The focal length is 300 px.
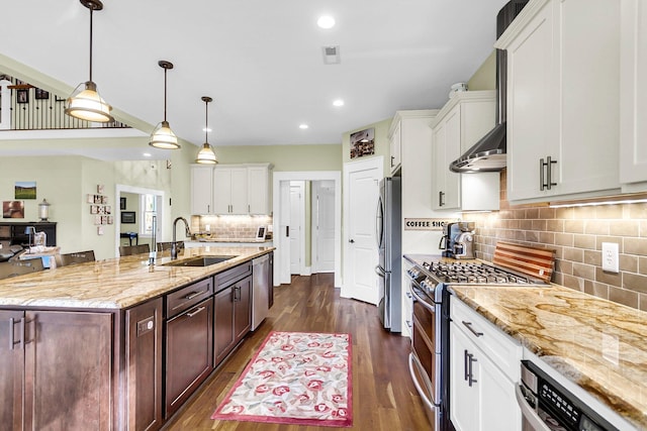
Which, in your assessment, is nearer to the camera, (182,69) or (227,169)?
(182,69)

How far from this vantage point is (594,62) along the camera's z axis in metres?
1.12

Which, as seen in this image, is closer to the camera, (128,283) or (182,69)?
(128,283)

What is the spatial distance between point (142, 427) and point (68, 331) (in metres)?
0.65

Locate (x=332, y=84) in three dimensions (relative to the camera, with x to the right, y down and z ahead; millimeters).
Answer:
(94, -1436, 3326)

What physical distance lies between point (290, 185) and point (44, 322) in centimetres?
540

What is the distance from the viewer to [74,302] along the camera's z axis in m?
1.49

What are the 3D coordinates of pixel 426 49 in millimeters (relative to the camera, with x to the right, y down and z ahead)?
(890, -1439, 2641)

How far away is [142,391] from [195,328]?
58 centimetres

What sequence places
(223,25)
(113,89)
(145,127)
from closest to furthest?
(223,25)
(113,89)
(145,127)

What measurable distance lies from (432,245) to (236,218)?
160 inches

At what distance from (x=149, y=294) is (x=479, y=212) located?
2.67m

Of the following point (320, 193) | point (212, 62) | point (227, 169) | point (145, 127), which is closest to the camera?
point (212, 62)

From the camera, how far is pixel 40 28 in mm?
2328

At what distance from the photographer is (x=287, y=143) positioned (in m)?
5.93

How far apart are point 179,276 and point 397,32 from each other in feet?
8.06

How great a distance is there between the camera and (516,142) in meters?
1.65

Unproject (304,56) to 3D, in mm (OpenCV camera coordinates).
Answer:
(-169, -1441, 2746)

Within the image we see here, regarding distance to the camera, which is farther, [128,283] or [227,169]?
[227,169]

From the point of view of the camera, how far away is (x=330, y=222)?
294 inches

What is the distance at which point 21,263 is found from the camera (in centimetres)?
231

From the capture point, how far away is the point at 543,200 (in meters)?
1.44

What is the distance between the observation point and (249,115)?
4324 millimetres
